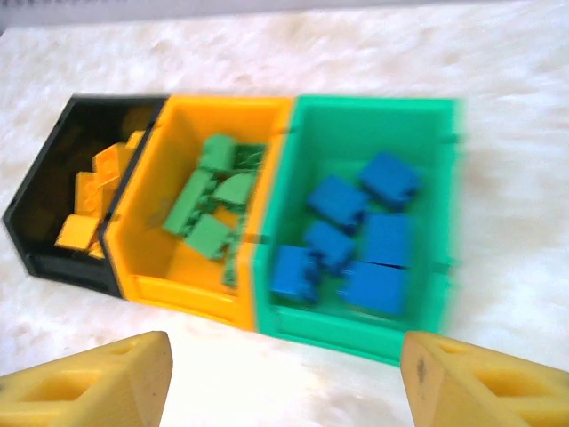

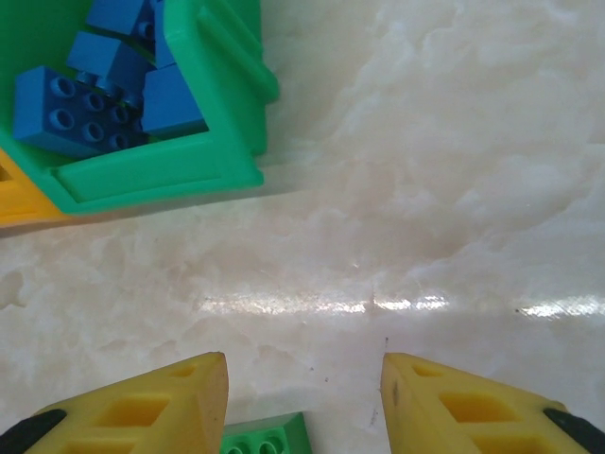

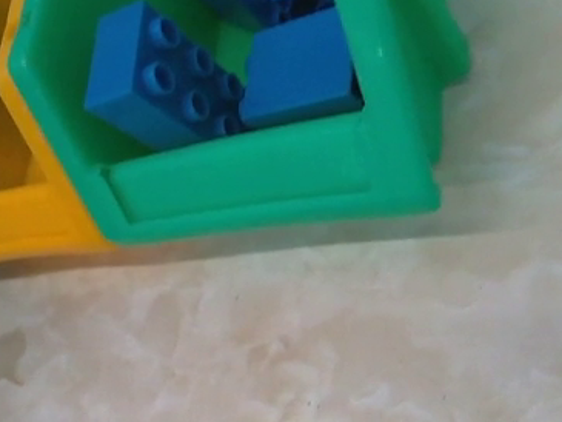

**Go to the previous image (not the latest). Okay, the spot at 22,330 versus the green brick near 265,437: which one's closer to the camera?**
The green brick near 265,437

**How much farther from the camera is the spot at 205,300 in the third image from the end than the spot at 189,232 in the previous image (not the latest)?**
5.8 cm

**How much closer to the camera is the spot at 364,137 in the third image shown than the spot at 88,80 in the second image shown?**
2.9 cm

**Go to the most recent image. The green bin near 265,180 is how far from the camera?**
~17.3 cm

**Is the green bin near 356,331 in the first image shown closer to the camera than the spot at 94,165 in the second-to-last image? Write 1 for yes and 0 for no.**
0

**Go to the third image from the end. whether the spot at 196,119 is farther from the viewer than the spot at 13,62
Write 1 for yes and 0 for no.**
0

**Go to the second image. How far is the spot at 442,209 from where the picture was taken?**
~15.8 cm

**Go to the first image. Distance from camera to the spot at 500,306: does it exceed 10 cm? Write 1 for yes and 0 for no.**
1

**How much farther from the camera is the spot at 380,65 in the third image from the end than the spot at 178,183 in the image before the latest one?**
20.0 cm

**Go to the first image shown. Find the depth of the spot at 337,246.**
~25.0 cm

